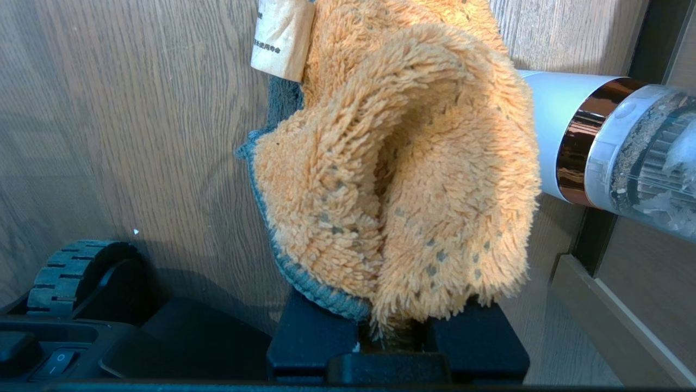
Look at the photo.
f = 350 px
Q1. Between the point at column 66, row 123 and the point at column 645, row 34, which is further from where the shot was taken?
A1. The point at column 66, row 123

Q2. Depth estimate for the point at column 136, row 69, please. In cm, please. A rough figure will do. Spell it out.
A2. Thirty-eight centimetres

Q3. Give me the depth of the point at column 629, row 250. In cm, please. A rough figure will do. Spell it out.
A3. Thirty-seven centimetres

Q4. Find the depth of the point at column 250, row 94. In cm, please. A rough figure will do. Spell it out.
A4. Thirty-nine centimetres

